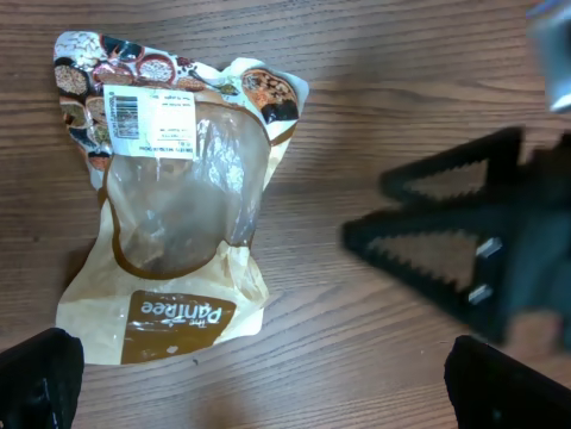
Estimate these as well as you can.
In this image, the depth of the point at x=138, y=20 is roughly 24.3 cm.
Of the point at x=464, y=227 and the point at x=224, y=80, the one farther from the camera is the point at x=224, y=80.
The direct distance between the bag @ x=176, y=238 and the point at x=414, y=281 works out to 14.7 cm.
Checking the point at x=262, y=237 against the point at x=221, y=196, the one with less depth is the point at x=221, y=196.
